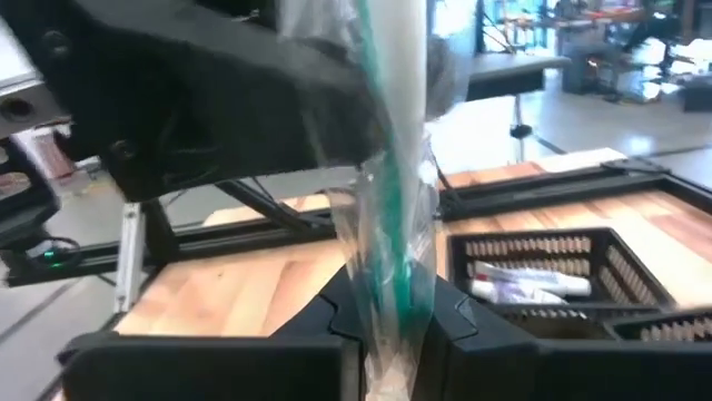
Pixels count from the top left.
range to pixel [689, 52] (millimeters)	3422
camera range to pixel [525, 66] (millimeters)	795
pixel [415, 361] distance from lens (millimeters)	78
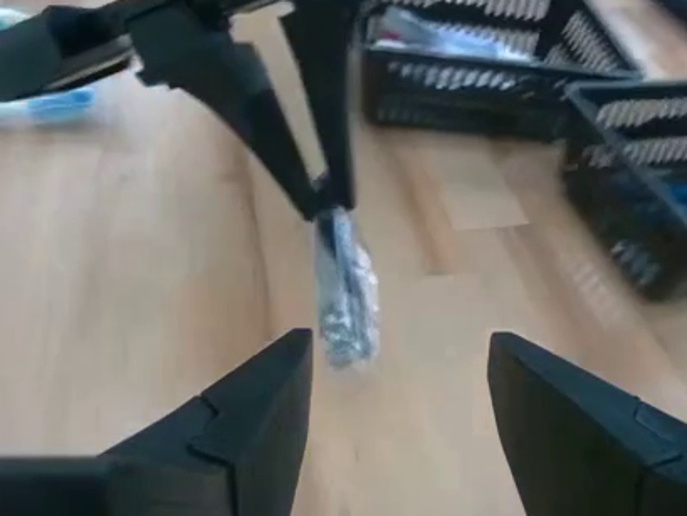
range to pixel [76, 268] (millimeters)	222
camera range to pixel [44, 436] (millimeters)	177
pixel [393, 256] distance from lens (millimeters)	246
